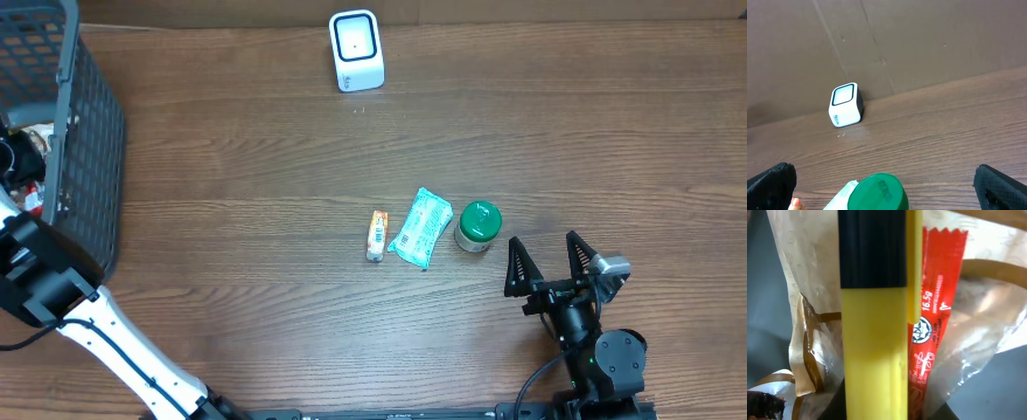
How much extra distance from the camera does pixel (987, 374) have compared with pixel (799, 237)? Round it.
approximately 4cm

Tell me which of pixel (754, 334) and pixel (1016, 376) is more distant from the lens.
pixel (1016, 376)

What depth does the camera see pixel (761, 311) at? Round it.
approximately 11cm

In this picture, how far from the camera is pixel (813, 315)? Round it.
approximately 10cm

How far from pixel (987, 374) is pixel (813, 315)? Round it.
approximately 12cm

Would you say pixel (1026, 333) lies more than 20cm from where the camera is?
no

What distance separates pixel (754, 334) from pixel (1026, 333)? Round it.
approximately 17cm

